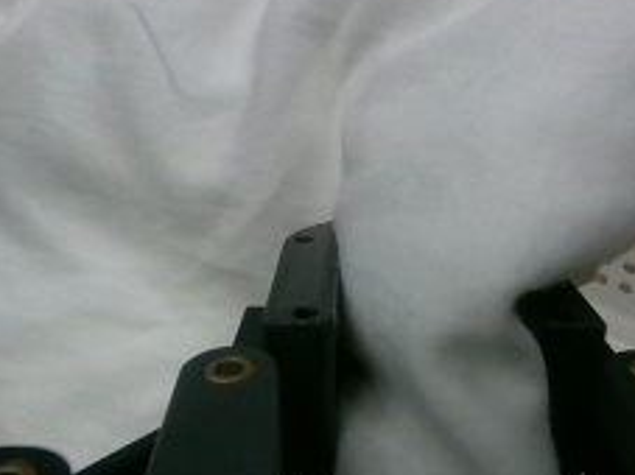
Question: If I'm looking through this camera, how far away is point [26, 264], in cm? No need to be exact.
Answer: 15

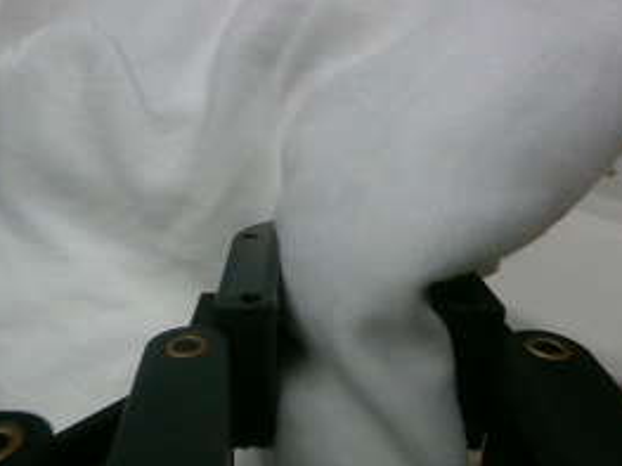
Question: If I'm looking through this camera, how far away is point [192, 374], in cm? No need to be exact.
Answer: 6

